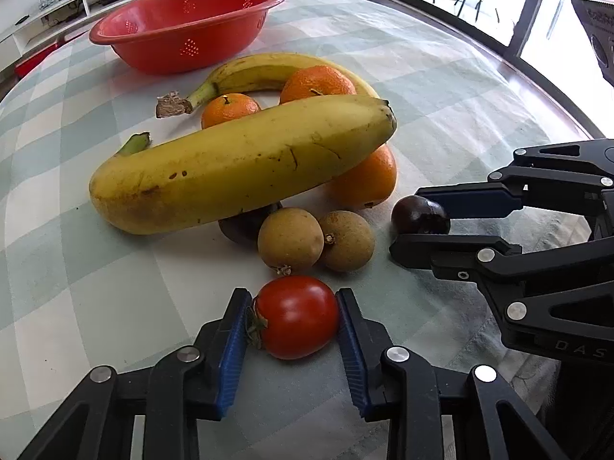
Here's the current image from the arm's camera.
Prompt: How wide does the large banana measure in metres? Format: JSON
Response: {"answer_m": 0.034}

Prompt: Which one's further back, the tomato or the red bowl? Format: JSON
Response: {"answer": "red bowl"}

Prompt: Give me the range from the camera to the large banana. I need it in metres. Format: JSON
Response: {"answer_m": 0.100}

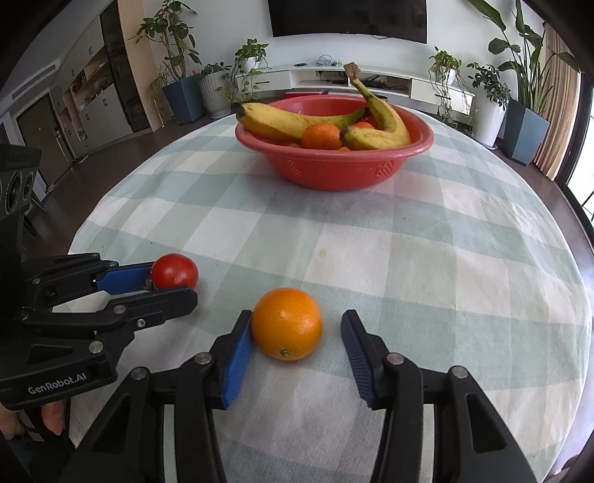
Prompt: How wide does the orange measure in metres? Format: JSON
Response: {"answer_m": 0.035}

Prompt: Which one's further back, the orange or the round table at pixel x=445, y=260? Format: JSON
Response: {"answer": "round table"}

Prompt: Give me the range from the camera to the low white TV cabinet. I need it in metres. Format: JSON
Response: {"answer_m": 1.577}

